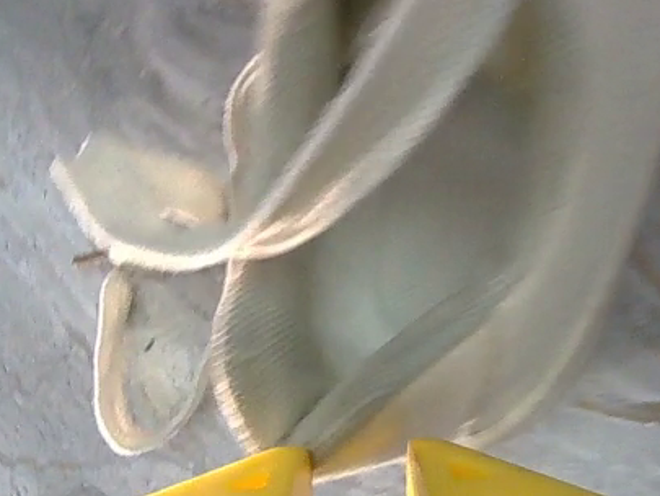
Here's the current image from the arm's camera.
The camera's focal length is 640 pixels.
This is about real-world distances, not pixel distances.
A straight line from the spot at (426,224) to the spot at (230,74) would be 9.4 centimeters long.
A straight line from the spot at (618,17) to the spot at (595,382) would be 9.8 centimeters long.
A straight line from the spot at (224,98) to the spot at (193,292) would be 6.3 centimeters long.
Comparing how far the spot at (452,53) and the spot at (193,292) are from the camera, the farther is the spot at (193,292).
